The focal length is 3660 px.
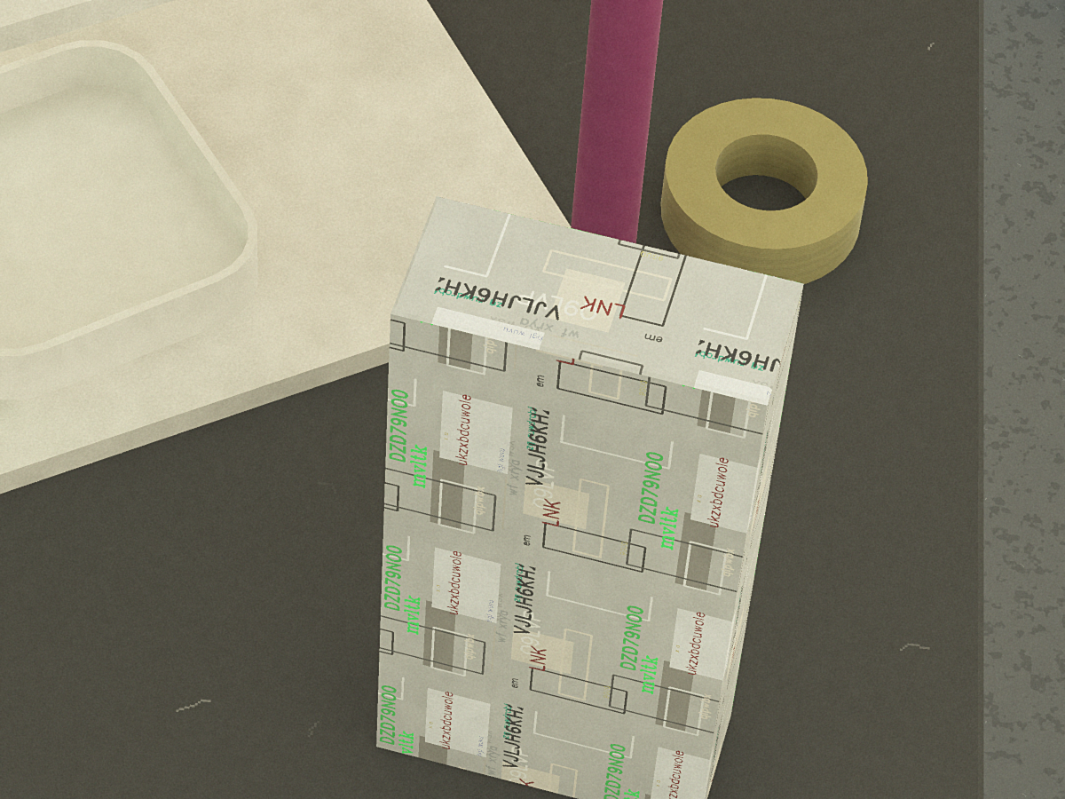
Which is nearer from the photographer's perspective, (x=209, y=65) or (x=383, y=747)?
(x=383, y=747)

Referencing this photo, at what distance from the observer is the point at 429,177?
1.14 m

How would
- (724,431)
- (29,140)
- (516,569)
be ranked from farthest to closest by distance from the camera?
1. (29,140)
2. (516,569)
3. (724,431)

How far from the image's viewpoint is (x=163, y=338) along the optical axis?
1.09m

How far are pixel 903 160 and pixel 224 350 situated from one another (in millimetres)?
232

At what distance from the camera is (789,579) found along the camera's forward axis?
3.490 ft

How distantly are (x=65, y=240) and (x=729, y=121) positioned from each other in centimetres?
21.1

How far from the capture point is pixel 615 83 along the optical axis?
1.04m

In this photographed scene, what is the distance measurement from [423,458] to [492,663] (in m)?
0.08

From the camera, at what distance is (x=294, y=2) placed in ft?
3.89

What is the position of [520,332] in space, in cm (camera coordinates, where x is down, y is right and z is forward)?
(-1.6, -0.3, 87.0)

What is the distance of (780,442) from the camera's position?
1095mm

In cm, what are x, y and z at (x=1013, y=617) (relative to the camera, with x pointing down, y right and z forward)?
(12.9, 28.4, 215.7)

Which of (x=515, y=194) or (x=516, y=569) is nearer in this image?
(x=516, y=569)

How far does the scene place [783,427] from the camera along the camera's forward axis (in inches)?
43.25

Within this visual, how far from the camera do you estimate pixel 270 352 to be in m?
1.09

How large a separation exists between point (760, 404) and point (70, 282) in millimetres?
312

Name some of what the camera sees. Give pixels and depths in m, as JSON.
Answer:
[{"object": "box", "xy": [573, 502], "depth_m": 0.910}]
